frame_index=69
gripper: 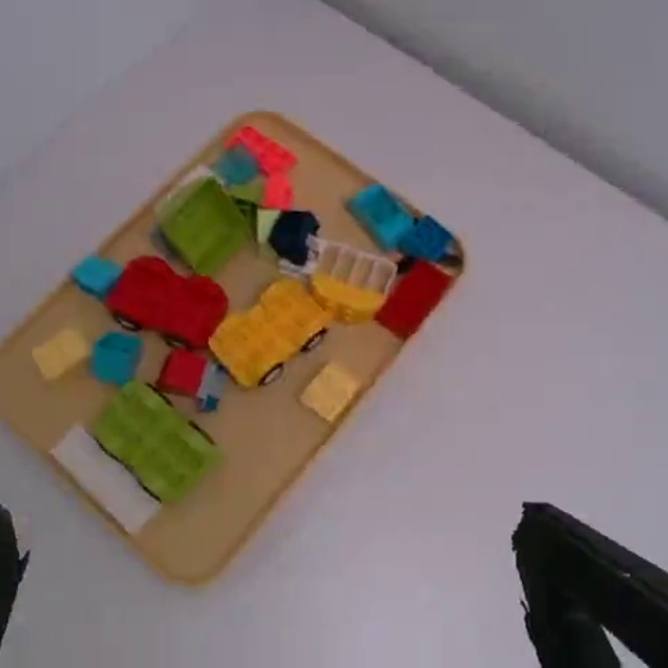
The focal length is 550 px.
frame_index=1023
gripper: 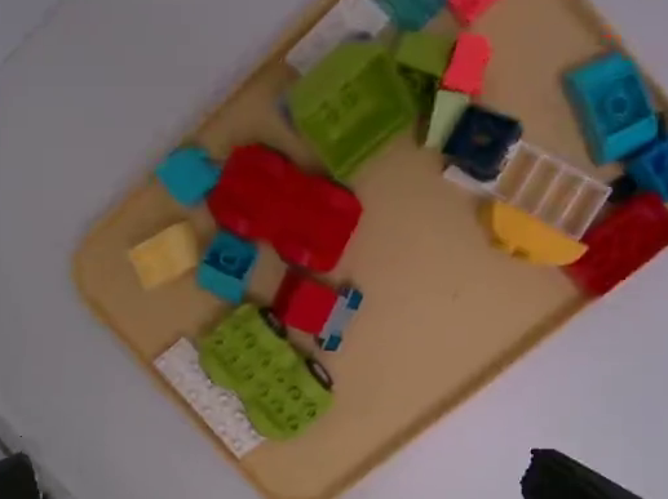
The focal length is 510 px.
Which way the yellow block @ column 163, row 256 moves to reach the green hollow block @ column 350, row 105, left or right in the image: right.
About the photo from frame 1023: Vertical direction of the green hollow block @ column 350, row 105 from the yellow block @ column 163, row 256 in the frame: up
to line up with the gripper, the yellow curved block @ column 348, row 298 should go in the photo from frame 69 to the left.
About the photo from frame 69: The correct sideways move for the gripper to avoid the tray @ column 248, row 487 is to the right.
